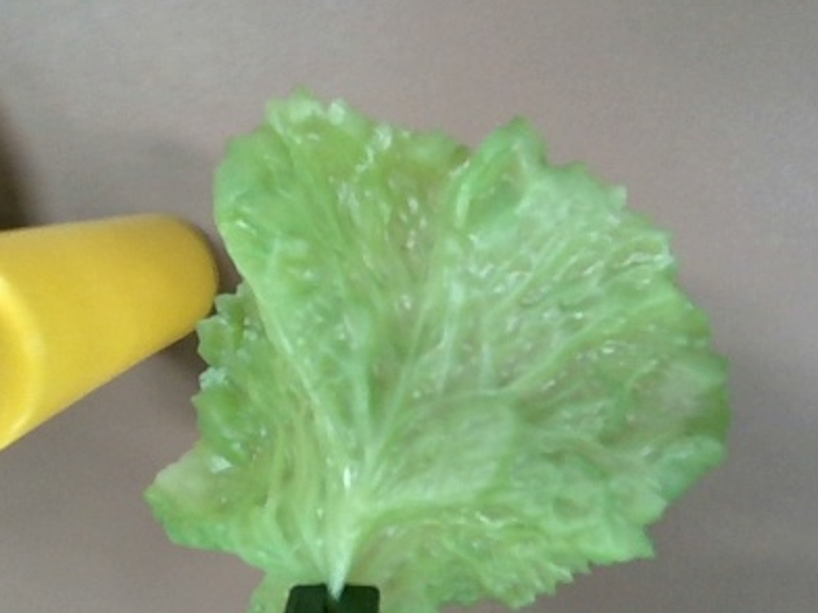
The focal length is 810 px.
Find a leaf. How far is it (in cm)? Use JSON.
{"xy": [447, 403], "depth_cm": 15.9}
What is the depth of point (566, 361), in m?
0.16
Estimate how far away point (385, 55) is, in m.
0.28
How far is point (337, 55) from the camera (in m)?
0.28
